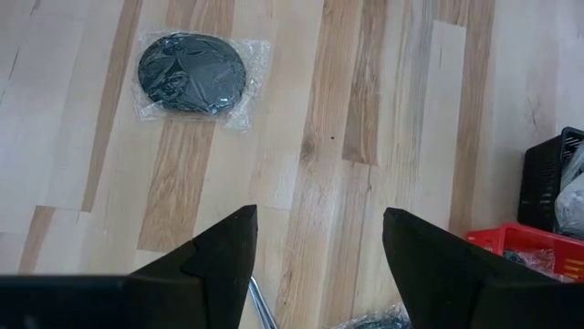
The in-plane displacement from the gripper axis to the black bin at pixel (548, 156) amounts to 25.7 cm right and 4.4 cm down.
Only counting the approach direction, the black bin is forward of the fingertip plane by 19.6 cm.
